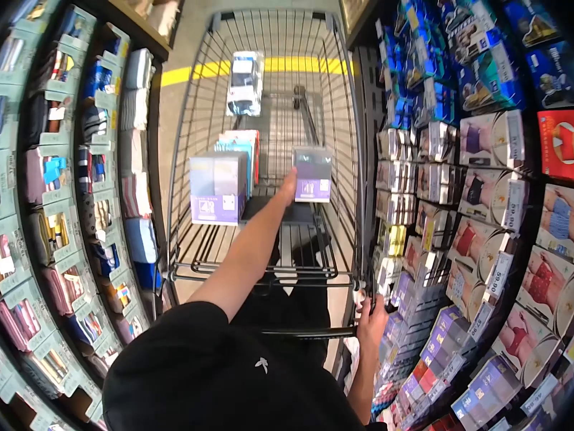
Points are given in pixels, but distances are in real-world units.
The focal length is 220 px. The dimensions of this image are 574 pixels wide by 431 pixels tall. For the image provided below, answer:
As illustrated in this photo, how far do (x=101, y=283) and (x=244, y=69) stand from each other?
1.071m

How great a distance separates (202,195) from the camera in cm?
46.7

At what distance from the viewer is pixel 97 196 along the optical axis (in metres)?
0.687

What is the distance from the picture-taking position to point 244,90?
0.681 metres

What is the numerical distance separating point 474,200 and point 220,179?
65.9 centimetres

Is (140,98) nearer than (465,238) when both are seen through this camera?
No

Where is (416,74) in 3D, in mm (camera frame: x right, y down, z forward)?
(505, -541, 607)

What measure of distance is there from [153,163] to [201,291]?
1.156 metres

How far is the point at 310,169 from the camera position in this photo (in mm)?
671

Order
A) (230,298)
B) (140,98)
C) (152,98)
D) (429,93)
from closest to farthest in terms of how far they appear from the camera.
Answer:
(230,298), (429,93), (140,98), (152,98)

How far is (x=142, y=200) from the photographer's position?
1052 mm

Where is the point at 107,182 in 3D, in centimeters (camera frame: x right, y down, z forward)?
(-81.0, -15.5, 74.8)

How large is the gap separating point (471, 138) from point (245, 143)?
675 mm

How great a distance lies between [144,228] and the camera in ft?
3.484

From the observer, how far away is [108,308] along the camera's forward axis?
2.306ft

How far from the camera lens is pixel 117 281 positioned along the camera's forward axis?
0.792 metres

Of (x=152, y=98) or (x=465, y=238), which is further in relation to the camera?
(x=152, y=98)

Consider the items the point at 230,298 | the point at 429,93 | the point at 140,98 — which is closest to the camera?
the point at 230,298

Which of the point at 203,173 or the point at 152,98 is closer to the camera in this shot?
the point at 203,173

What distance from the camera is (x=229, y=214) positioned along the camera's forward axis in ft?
1.600

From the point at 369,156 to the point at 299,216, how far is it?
0.654 meters

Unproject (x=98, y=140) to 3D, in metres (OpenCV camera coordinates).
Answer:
(-0.818, -0.337, 0.657)

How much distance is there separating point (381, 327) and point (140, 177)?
1.253 meters
